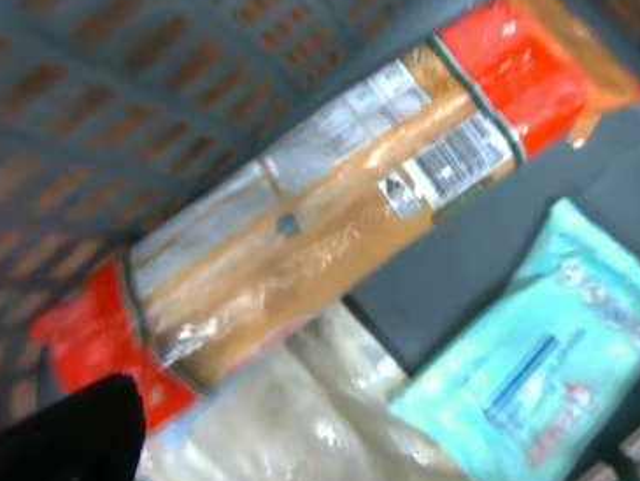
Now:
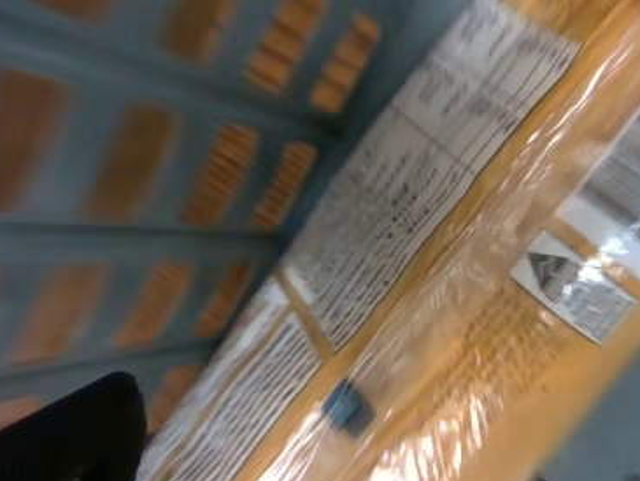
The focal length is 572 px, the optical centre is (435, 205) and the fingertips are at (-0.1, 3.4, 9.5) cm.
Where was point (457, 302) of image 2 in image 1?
[351, 190]
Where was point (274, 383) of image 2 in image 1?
[250, 208]
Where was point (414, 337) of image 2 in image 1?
[328, 201]
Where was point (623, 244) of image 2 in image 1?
[424, 185]
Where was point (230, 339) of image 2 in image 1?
[220, 185]
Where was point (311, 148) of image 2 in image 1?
[287, 98]
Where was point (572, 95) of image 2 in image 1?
[423, 120]
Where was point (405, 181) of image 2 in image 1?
[340, 133]
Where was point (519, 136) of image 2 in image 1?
[397, 129]
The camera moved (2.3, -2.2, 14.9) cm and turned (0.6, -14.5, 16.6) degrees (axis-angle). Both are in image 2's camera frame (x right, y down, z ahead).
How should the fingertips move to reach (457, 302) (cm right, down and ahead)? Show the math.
In image 1: (351, 190)
Lens distortion: small
Without the rotation = (351, 190) rotated by (-0.6, 14.5, -16.6) degrees = (495, 200)
Shift in y = 200 − 302 = -102 px
Pixels from centre = 200 − 205 = -5 px
Depth = (focal length × move down − pixels from centre × move ahead) / shift = (572 × (-2.2) − (-5) × 14.9) / (-102) = (-1258.4 − (-74.5)) / (-102) = -1183.9 / (-102) = 11.6 cm
Right of the camera = (x − centre x) × depth / focal length = (457 − 435) × 11.6 / 572 = 0.4 cm
Down from the camera = (y − centre y) × depth / focal length = (302 − 205) × 11.6 / 572 = 2.0 cm
From the fingertips = (right, down, depth) − fingertips = (0.4, 2.0, 11.6) − (-0.1, 3.4, 9.5) = (0.5, -1.4, 2.1) cm
Between the fingers? no
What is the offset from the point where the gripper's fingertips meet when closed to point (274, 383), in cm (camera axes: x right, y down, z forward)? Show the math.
In image 1: (250, 208)
Lens distortion: small
Without the rotation = (250, 208) rotated by (-0.6, 14.5, -16.6) degrees = (408, 244)
Shift in y = 244 − 383 = -139 px
Pixels from centre = 244 − 205 = 39 px
Depth = (focal length × move down − pixels from centre × move ahead) / shift = (572 × (-2.2) − 39 × 14.9) / (-139) = (-1258.4 − 581.1) / (-139) = -1839.5 / (-139) = 13.2 cm
Right of the camera = (x − centre x) × depth / focal length = (274 − 435) × 13.2 / 572 = -3.7 cm
Down from the camera = (y − centre y) × depth / focal length = (383 − 205) × 13.2 / 572 = 4.1 cm
From the fingertips = (right, down, depth) − fingertips = (-3.7, 4.1, 13.2) − (-0.1, 3.4, 9.5) = (-3.6, 0.7, 3.7) cm
Between the fingers? no
